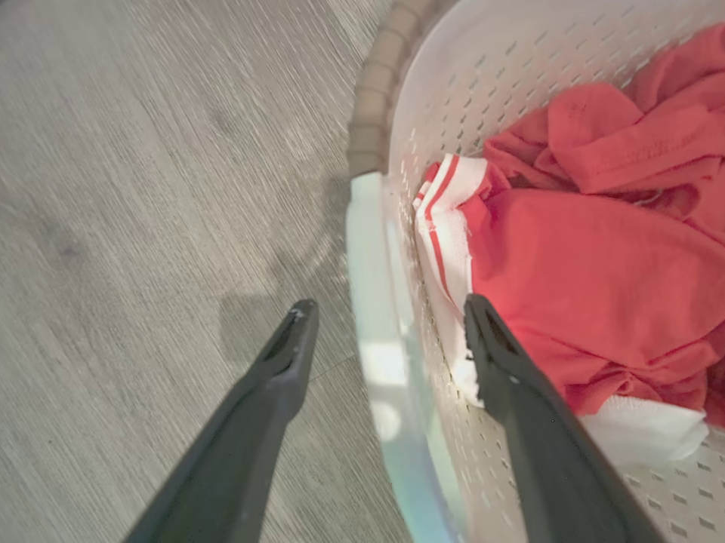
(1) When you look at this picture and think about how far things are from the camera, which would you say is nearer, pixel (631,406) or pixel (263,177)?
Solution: Of pixel (631,406) and pixel (263,177), the camera is closer to pixel (631,406).
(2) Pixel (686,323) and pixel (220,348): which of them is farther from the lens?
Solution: Between pixel (686,323) and pixel (220,348), the one lying at greater depth is pixel (220,348).
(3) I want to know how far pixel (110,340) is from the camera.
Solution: The distance between the lens and pixel (110,340) is 11.1 in.
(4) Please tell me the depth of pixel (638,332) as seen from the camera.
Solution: Along the camera's viewing axis, pixel (638,332) is 6.3 in out.
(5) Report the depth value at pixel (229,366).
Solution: From where the picture was taken, pixel (229,366) is about 10.7 in away.
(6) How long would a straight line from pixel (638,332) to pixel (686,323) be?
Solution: A string stretched from pixel (638,332) to pixel (686,323) would measure 0.9 in.
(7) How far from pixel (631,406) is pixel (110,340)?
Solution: distance from pixel (110,340) to pixel (631,406) is roughly 13.1 in
